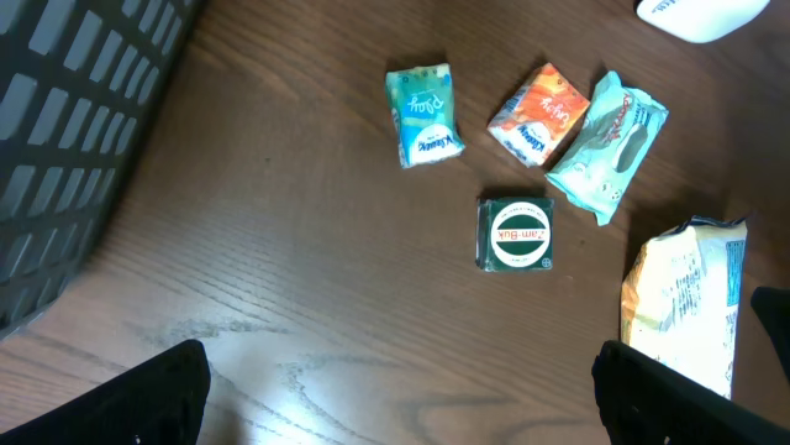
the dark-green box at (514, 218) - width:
7cm.
